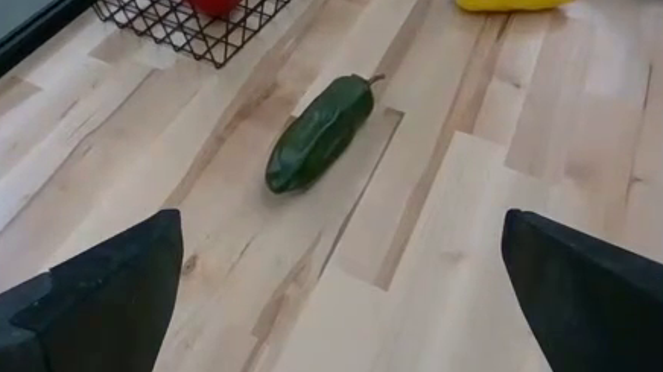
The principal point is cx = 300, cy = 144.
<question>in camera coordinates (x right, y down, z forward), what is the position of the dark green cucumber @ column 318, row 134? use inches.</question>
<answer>(0.5, -0.3, 14.5)</answer>
